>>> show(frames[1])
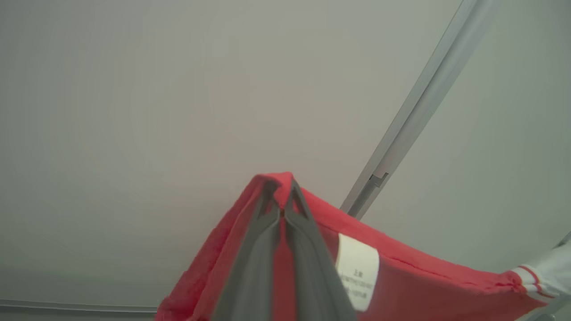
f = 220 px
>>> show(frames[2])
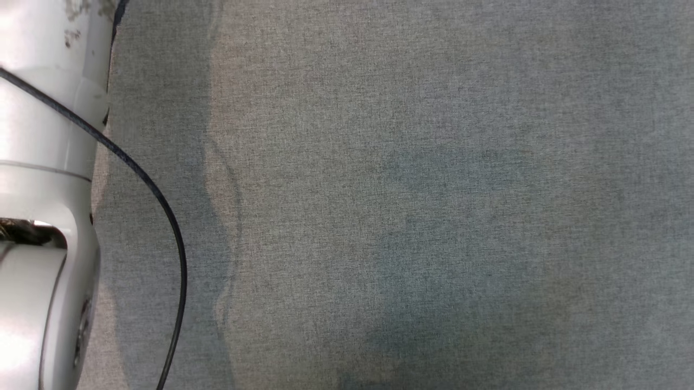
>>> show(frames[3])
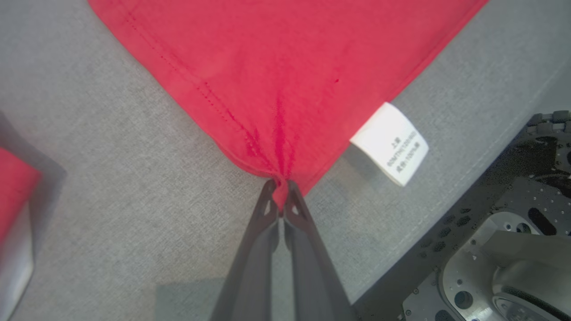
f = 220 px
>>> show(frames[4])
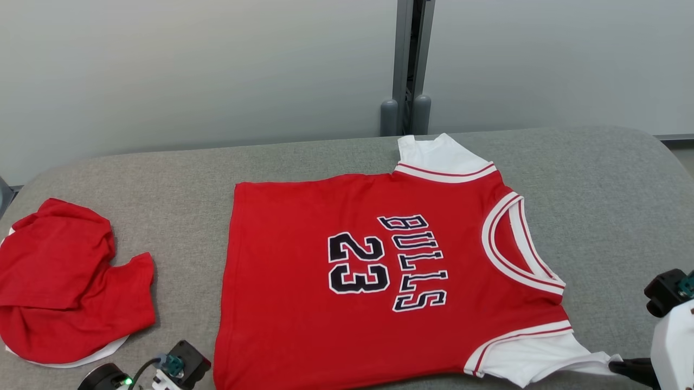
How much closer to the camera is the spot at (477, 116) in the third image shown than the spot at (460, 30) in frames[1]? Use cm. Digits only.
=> 17.9
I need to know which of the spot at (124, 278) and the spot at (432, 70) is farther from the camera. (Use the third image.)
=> spot at (432, 70)
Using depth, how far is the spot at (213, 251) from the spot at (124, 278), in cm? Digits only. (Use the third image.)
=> 5.2
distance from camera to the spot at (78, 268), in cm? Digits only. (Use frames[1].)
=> 32.1
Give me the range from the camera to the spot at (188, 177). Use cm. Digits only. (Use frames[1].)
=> 30.4
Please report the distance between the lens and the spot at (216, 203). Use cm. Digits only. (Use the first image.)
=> 33.8
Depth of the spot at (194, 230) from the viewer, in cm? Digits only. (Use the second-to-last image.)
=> 12.2
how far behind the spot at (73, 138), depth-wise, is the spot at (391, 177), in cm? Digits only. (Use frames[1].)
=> 18.4
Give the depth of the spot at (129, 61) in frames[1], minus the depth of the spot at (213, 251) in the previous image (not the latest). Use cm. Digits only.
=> 10.3
